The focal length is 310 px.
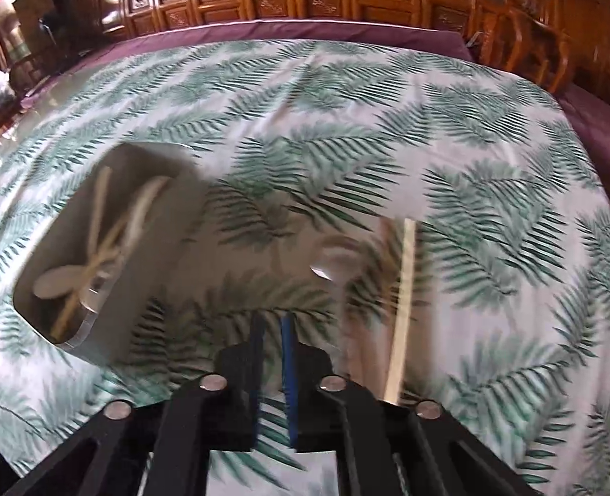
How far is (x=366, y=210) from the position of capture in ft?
0.90

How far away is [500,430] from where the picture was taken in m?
0.16

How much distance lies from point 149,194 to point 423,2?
3.809 feet

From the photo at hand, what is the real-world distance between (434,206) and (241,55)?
463mm

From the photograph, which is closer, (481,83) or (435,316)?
(435,316)

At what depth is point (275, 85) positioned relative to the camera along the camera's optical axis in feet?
1.35

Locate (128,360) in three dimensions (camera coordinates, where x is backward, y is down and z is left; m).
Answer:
(-0.205, 0.091, 0.138)

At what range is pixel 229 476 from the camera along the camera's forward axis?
0.16 metres

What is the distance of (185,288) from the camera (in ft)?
0.79

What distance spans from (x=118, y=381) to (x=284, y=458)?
141 millimetres

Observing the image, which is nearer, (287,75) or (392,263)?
(392,263)

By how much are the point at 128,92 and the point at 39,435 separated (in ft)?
1.91

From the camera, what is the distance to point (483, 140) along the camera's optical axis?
12.92 inches

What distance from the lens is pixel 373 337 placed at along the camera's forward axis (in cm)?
21.2

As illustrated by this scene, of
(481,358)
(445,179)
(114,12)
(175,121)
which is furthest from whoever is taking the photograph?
(114,12)

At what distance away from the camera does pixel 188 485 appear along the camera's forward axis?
44mm

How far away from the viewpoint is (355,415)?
6.9cm

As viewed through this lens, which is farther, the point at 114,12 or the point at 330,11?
the point at 114,12

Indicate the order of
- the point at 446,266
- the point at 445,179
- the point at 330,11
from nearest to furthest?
the point at 446,266 → the point at 445,179 → the point at 330,11

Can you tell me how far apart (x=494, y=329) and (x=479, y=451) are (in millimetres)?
189

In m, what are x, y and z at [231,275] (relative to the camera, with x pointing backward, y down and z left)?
(-0.245, 0.022, 0.059)

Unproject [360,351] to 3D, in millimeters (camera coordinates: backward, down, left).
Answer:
(-207, 72, -40)

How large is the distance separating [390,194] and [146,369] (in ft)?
0.86
